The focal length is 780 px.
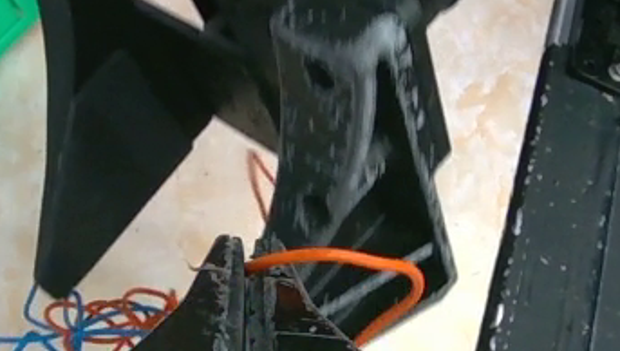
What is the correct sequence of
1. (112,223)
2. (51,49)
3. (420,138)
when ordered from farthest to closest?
(112,223)
(51,49)
(420,138)

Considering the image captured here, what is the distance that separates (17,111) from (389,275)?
297mm

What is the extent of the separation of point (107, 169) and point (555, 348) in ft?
1.13

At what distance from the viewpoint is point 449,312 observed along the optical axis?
1.552 ft

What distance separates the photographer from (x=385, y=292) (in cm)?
20.6

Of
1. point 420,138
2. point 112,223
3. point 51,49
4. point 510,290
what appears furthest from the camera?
point 510,290

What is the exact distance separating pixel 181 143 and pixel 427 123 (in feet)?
0.37

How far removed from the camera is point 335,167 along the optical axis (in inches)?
6.15

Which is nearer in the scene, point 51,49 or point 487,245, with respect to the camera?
point 51,49

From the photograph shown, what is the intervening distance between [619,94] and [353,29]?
0.48 m

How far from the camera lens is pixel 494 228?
0.50m

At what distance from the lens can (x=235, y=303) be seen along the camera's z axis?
109mm

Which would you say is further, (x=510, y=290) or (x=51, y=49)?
(x=510, y=290)

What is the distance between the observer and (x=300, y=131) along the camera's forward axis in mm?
158

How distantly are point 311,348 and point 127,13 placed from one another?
15.0 centimetres

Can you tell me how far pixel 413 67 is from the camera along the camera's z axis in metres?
0.15

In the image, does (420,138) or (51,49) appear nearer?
(420,138)

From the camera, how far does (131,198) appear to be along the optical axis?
0.816 feet

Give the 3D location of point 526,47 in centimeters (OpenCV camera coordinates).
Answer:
(15.2, -9.0, 56.1)

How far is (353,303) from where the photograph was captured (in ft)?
0.66

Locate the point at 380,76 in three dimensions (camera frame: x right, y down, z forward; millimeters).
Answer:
(13, -19, 149)

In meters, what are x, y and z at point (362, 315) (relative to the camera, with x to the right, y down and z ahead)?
(0.013, 0.037, 0.207)

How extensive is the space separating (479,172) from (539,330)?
10.4 centimetres
